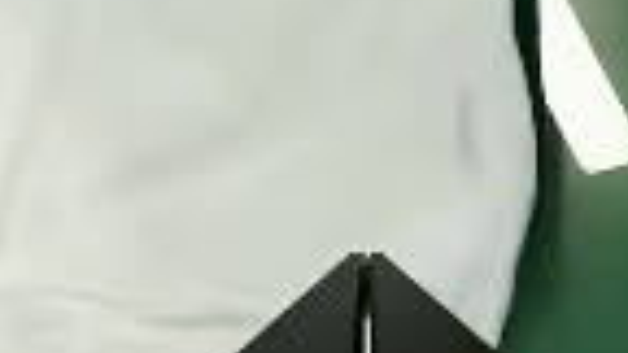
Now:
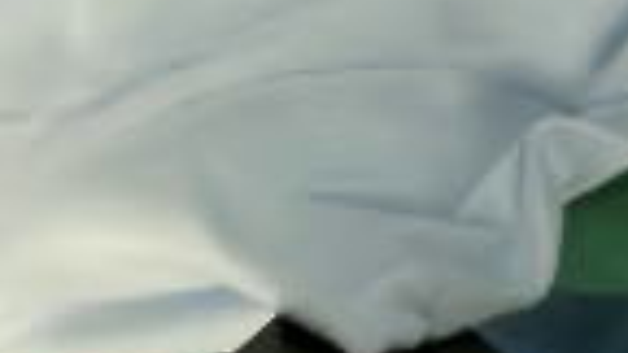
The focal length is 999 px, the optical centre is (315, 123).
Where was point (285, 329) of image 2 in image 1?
on the gripper
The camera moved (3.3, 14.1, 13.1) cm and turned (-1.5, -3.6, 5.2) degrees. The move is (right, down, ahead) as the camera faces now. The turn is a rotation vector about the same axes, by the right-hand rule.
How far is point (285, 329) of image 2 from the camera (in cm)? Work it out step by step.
In image 1: it moves with the camera, so can't triangulate
Estimated depth ~ 13.2 cm
